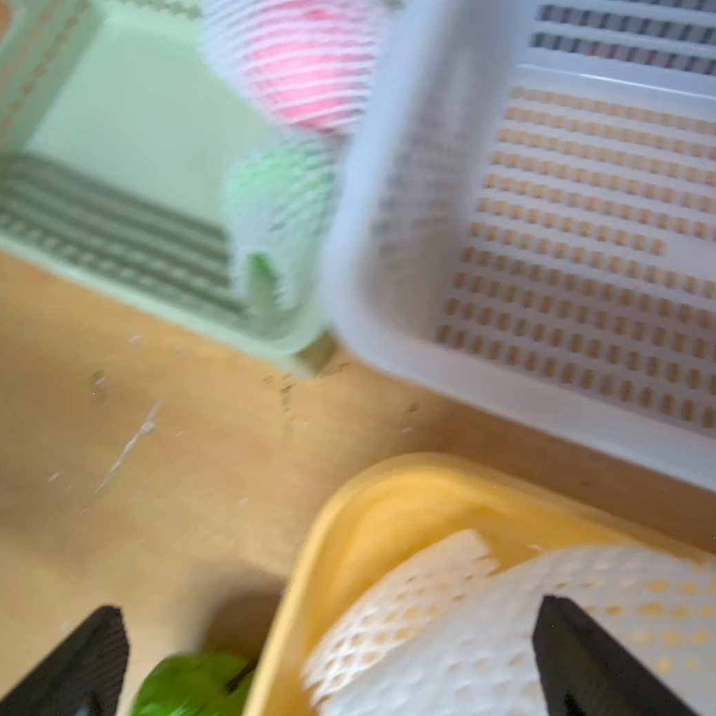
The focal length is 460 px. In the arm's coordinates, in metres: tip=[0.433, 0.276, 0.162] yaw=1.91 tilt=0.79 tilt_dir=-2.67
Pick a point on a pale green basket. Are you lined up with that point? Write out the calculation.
Pale green basket: at (81, 153)
Where the gripper would land if lowered vertically: (364, 568)
Gap right in the image ≈ -0.194 m
Gap up in the image ≈ 0.252 m
Image right, in the arm's axes = (cos(yaw), sin(yaw)) = (cos(1.91), sin(1.91)) = (-0.333, 0.943)
Image up, in the arm's axes = (-sin(yaw), cos(yaw)) = (-0.943, -0.333)
Move = gap right · image right + gap up · image up = -0.194 · (-0.333, 0.943) + 0.252 · (-0.943, -0.333) = (-0.173, -0.267) m
New position = tip + move = (0.433, 0.276) + (-0.173, -0.267) = (0.260, 0.009) m
Distance to move = √((-0.173)² + (-0.267)²) = 0.318 m
Lined up (within 0.02 m)? 0.318 ≥ 0.02, so no
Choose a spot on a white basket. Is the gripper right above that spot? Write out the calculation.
White basket: at (557, 269)
Where the gripper would land if lowered vertically: (364, 568)
Gap right in the image ≈ 0.111 m
Gap up in the image ≈ 0.145 m
Image right, in the arm's axes = (cos(yaw), sin(yaw)) = (cos(1.91), sin(1.91)) = (-0.333, 0.943)
Image up, in the arm's axes = (-sin(yaw), cos(yaw)) = (-0.943, -0.333)
Move = gap right · image right + gap up · image up = 0.111 · (-0.333, 0.943) + 0.145 · (-0.943, -0.333) = (-0.174, 0.056) m
New position = tip + move = (0.433, 0.276) + (-0.174, 0.056) = (0.259, 0.332) m
Distance to move = √((-0.174)² + 0.056²) = 0.183 m
Lined up (within 0.02 m)? 0.183 ≥ 0.02, so no
